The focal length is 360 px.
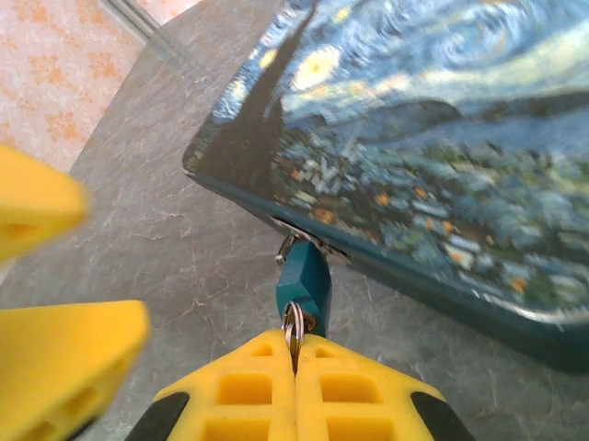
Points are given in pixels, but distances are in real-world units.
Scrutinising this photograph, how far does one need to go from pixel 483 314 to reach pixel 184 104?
409 mm

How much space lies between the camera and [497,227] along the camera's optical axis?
75 mm

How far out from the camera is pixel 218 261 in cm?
24.6

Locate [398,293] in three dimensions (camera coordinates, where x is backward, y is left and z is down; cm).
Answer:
(-16.1, -4.5, 3.4)

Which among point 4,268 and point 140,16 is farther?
point 140,16

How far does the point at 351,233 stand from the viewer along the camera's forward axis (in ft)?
0.32

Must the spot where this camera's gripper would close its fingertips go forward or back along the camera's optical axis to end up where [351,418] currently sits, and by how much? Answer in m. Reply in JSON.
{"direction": "back", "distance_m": 0.035}

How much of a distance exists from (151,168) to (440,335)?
0.34 metres

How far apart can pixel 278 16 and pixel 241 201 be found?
0.11 meters

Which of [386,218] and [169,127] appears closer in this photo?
[386,218]

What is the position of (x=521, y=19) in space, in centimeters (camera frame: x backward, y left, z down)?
(-9.5, -6.0, -5.3)

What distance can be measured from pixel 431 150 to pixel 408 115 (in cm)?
1.6

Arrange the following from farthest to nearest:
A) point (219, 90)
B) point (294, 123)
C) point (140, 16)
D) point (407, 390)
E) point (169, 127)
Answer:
point (140, 16), point (169, 127), point (219, 90), point (294, 123), point (407, 390)

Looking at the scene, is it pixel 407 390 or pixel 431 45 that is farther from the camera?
pixel 431 45

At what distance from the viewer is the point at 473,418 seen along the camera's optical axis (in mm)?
124

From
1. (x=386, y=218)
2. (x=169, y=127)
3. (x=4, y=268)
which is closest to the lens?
(x=386, y=218)

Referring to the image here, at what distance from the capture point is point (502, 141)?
3.26 inches

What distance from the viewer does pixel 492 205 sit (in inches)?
3.06

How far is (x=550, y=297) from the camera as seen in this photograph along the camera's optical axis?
65 millimetres

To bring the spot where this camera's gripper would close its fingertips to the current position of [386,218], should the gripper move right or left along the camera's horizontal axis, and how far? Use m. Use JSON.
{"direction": "right", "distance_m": 0.022}

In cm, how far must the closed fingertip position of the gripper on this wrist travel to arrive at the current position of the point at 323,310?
1.5

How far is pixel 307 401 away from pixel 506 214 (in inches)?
2.16

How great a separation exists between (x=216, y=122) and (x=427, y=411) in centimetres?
15.3

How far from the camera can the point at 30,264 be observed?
47.3 cm

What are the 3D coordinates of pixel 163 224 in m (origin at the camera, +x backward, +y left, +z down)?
(-0.312, 0.117, 0.006)

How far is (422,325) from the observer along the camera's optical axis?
0.15 meters

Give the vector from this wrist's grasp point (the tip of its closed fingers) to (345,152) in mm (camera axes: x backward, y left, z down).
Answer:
(-19, -14, -55)
